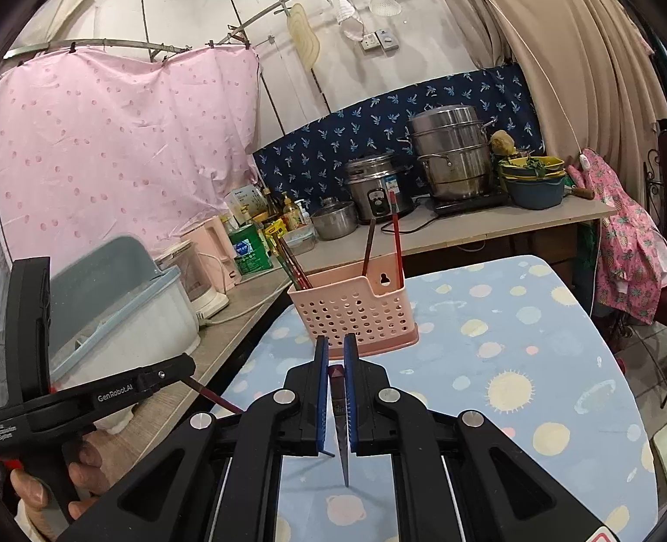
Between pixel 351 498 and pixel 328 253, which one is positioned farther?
pixel 328 253

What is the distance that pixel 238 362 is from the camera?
57.0 centimetres

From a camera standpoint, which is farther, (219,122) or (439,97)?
(219,122)

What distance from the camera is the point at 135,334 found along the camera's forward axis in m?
0.398

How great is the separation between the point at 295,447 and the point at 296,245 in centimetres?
96.8

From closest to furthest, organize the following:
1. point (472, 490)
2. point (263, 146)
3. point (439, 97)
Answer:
1. point (472, 490)
2. point (439, 97)
3. point (263, 146)

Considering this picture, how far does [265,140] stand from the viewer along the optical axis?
1378 mm

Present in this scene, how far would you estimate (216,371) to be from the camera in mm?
473

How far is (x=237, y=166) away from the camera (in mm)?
1226

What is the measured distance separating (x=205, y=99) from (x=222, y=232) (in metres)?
0.753

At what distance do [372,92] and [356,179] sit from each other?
1.836 ft

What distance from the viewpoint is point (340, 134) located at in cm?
116.7

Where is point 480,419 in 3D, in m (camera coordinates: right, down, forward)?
(0.043, 0.043, 0.061)

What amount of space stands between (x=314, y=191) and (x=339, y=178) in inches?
6.33

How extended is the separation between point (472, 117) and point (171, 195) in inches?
42.53

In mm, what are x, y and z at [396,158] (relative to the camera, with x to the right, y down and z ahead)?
(245, -444, 975)

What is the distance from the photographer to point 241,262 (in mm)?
931

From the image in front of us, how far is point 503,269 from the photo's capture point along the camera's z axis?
1.663 ft

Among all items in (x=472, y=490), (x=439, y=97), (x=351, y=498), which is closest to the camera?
(x=472, y=490)

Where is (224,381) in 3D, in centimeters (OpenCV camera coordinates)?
(-23.8, 23.9, 51.6)

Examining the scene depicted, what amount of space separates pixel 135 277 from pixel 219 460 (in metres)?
0.736

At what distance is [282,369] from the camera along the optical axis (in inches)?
19.33

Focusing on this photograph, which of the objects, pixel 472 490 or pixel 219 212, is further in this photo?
pixel 219 212
